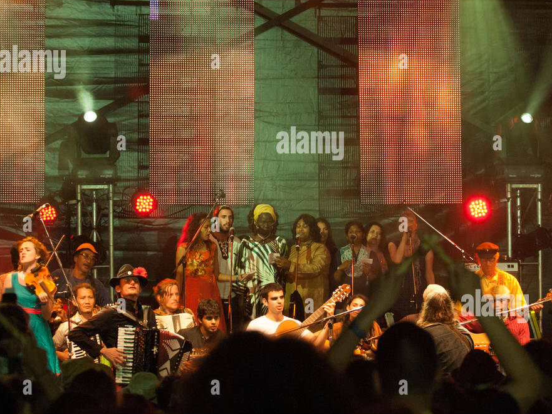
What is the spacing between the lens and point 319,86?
10.1 metres

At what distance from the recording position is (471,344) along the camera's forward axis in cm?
565

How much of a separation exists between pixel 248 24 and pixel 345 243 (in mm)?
2960

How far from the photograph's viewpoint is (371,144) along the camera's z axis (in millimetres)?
9357

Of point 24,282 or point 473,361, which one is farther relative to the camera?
point 24,282

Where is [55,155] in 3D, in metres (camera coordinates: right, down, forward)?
(-2.75, -0.64, 9.92)

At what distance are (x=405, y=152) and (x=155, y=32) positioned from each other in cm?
334

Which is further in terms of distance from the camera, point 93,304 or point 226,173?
point 226,173

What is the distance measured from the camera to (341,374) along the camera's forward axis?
1597mm

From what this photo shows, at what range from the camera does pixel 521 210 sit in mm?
9622

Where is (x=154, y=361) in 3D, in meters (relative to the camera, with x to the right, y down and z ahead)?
(-0.90, 1.15, 5.94)

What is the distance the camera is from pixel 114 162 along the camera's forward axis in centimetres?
962

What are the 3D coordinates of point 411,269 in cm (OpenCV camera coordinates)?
(161, 74, 927)

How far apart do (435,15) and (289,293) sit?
3810 mm

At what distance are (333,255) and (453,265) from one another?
7434 millimetres

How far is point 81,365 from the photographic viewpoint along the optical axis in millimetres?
4645

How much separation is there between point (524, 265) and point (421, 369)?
23.7 feet

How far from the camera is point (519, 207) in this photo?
9.37 m

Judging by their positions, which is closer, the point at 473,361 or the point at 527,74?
the point at 473,361

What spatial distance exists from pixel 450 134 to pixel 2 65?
540 centimetres

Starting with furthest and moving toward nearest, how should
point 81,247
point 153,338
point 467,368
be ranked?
point 81,247 > point 153,338 > point 467,368

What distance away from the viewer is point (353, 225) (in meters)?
9.22

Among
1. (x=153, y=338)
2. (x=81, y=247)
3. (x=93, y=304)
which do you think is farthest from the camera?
(x=81, y=247)
